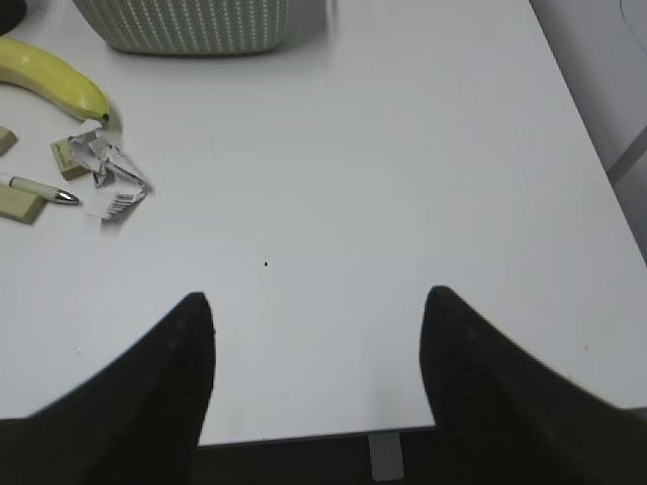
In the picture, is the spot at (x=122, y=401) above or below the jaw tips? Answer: below
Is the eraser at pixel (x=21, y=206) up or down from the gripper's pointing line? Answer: down
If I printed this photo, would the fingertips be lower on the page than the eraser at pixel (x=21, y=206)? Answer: yes
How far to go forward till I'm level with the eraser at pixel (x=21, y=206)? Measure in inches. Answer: 9.8 in
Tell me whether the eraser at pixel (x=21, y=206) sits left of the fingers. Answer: yes
